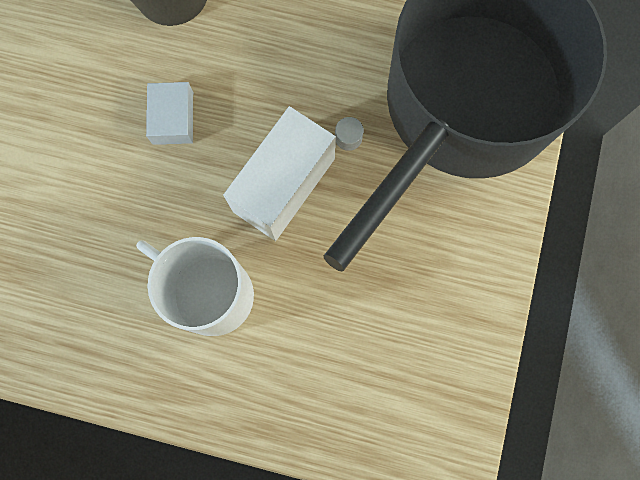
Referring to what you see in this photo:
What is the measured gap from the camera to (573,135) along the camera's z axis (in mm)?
1461

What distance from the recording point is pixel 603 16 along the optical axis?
4.975ft

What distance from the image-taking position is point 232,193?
2.095ft

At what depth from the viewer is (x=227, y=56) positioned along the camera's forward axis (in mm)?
745

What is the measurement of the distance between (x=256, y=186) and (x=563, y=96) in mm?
352

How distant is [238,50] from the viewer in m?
0.747

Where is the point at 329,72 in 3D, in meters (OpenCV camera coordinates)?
(0.011, -0.189, 0.741)

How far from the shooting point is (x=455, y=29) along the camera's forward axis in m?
0.745

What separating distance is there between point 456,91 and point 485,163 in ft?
0.377

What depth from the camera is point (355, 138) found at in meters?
0.700

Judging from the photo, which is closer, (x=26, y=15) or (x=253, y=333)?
(x=253, y=333)

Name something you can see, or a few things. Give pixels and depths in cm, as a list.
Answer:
- box (169, 113): 70.2 cm
- block (281, 173): 64.2 cm

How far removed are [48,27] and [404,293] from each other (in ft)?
1.655

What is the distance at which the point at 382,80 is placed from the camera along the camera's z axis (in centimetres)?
73.8

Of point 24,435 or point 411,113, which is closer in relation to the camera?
point 411,113

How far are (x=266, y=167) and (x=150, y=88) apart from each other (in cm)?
17.2

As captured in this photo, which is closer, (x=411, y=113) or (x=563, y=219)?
(x=411, y=113)

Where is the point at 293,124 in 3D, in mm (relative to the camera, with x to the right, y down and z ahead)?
(-26, -115, 652)
